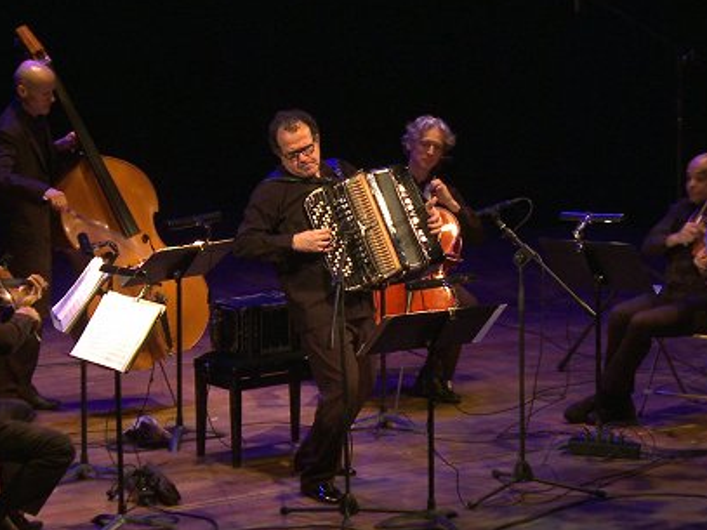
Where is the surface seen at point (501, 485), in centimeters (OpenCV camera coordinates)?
(70, 105, 1446)

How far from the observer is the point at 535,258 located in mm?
14552

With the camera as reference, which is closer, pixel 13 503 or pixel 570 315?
pixel 13 503

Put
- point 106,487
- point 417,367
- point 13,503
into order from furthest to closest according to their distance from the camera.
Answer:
point 417,367, point 106,487, point 13,503

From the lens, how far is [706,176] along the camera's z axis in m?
16.7

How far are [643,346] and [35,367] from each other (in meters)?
3.72

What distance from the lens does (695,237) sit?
54.3ft

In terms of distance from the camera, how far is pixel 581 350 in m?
20.2

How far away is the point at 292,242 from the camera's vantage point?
13483 mm

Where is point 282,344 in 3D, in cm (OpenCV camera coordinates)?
(-37, 41, 1570)

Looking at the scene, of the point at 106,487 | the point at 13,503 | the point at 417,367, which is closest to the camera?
the point at 13,503

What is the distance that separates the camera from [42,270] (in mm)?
16757

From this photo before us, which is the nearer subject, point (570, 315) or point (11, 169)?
point (11, 169)

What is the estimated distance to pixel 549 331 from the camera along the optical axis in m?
21.2

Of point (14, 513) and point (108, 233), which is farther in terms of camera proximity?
point (108, 233)

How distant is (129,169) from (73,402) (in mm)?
1480

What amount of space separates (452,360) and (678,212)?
1649 millimetres

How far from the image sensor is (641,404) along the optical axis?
1755 centimetres

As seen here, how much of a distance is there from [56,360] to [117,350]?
7.05 m

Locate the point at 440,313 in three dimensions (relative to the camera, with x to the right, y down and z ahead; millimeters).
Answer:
(360, 202, 12621)

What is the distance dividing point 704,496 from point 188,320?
12.7 ft

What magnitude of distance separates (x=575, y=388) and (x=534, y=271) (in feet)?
23.2

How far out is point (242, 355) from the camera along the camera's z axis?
15.5 metres
